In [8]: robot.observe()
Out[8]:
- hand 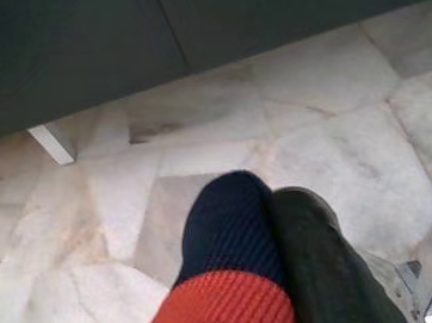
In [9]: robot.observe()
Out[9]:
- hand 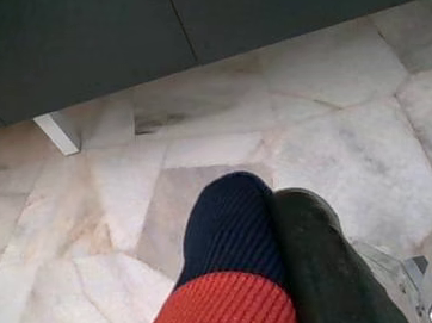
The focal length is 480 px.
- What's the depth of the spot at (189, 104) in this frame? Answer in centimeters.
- Approx. 106.9cm
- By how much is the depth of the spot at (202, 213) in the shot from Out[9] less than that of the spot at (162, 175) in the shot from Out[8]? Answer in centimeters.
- 90.4cm
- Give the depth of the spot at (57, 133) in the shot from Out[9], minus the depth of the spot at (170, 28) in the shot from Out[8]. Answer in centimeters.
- 29.4cm
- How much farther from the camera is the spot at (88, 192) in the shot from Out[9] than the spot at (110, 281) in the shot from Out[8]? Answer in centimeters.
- 13.5cm
